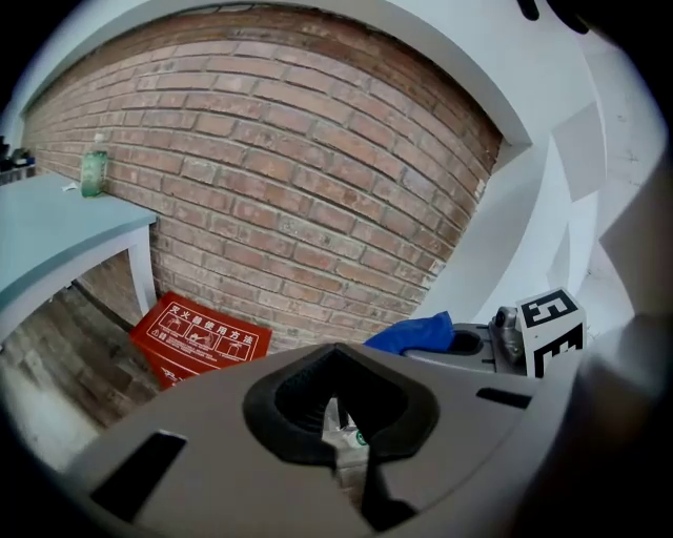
Query: The point at (405, 171) vs the point at (277, 126): is the first one farther from the camera? (Y/N)
Result: Y
Query: Distance of the point at (327, 136) from the lens, in cm?
Result: 30.0
Query: For the log: distance between the point at (235, 344) and the point at (277, 126), in cm?
Result: 54.4
Query: Distance, the point at (327, 136) to the point at (452, 331), in cm?
Result: 43.4
